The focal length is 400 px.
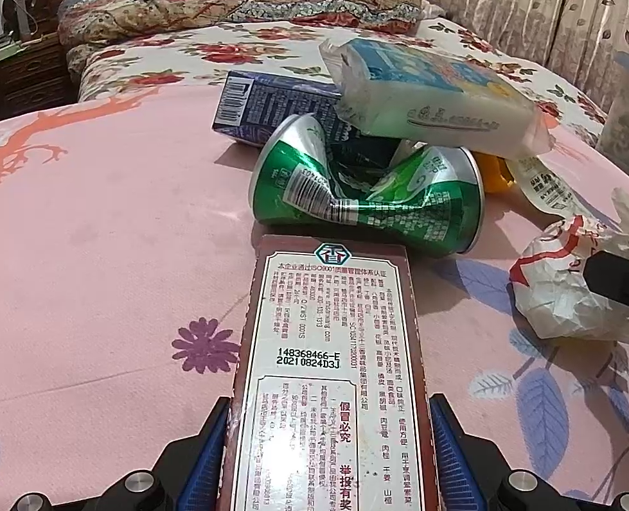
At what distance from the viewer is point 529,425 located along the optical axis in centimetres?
13.4

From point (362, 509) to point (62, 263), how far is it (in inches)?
6.96

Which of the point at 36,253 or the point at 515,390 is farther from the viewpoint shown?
the point at 36,253

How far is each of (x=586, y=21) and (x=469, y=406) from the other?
60.81 inches

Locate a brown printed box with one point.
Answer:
(333,393)

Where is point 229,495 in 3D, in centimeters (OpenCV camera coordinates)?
(-2.2, 5.9, 8.4)

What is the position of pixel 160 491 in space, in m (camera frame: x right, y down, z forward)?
(-0.033, 0.048, 0.068)

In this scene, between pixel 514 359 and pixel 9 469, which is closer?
pixel 9 469

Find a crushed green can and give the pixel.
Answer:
[368, 189]

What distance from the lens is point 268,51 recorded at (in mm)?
875

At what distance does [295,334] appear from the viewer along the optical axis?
0.412 feet

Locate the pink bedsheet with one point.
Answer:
(53, 266)

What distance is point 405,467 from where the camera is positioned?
91mm

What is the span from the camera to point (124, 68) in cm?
72.0

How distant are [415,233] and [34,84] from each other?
1.772m

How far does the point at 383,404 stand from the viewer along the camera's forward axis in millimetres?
107

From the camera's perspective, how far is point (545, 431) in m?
0.132

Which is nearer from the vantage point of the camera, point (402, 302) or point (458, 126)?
point (402, 302)

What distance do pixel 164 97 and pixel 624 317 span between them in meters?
0.426

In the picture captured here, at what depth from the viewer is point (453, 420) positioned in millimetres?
97
